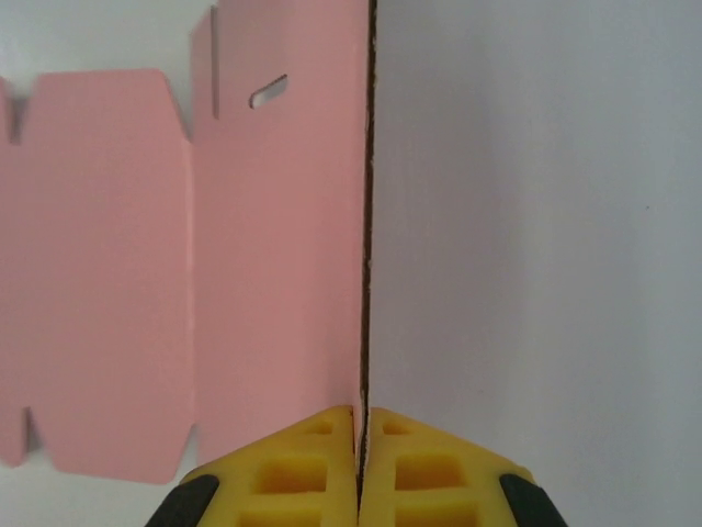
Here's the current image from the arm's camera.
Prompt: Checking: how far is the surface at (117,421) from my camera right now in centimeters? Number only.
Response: 24.3

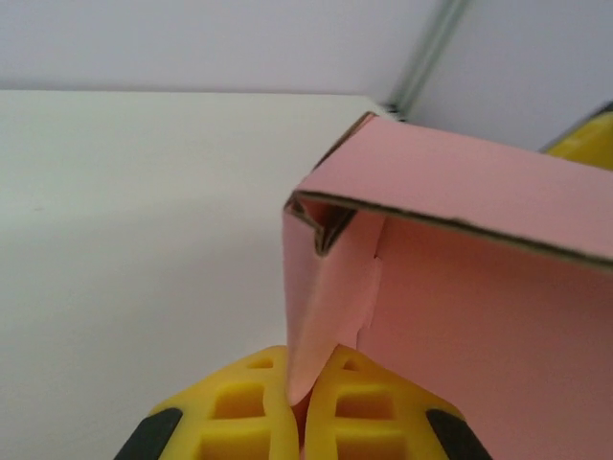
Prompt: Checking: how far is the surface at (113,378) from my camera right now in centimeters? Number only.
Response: 20.8

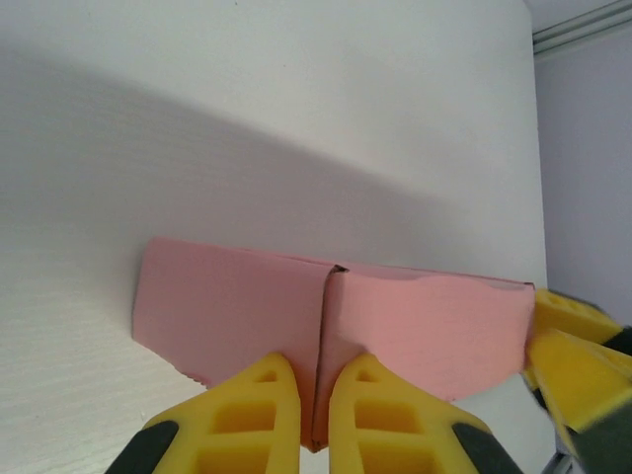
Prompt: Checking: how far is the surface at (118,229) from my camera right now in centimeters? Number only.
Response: 15.1

